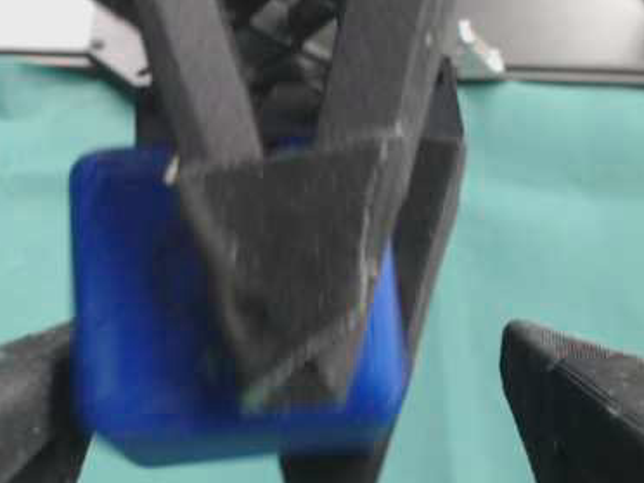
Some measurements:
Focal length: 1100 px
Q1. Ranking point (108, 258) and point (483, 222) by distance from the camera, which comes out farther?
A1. point (483, 222)

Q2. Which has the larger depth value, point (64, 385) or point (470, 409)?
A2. point (470, 409)

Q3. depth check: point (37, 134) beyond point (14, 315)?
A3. yes

